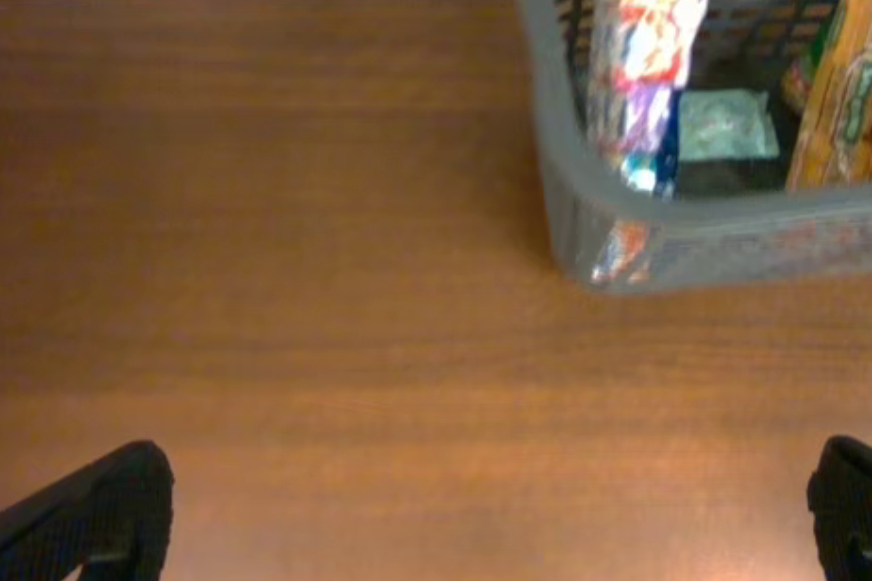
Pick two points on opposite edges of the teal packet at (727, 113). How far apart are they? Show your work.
Actual span ≈ 6.3 cm
Opposite edges: (727, 89), (729, 159)
Span in pixels = sqrt((729 - 727)^2 + (159 - 89)^2) = 70 px
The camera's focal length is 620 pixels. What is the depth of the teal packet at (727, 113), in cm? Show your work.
Depth = focal length * actual span / span in pixels = 620 * 6.3 / 70 = 55.8 cm
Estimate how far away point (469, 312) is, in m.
0.550
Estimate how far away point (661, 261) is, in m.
0.431
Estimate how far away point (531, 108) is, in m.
0.629
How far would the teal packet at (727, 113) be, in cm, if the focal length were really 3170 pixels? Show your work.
Depth = focal length * actual span / span in pixels = 3170 * 6.3 / 70 = 285.3 cm
